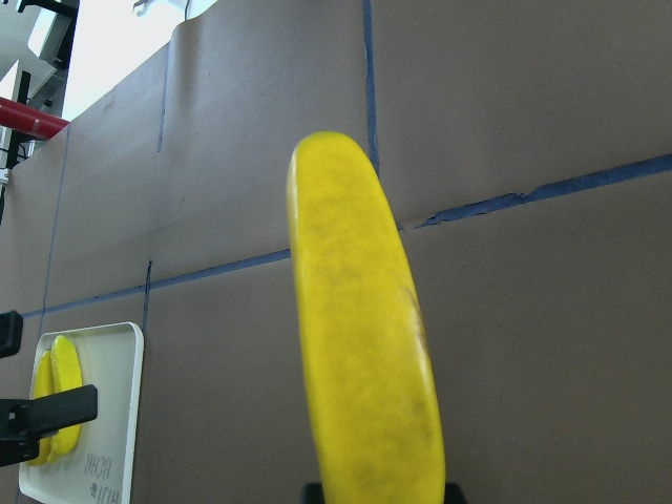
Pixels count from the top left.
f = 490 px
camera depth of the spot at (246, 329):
523 mm
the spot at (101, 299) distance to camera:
775 mm
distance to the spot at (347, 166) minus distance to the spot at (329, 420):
30 mm
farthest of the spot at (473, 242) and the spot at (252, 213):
the spot at (252, 213)
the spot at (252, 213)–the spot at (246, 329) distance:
130 mm
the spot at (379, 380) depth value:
120 mm
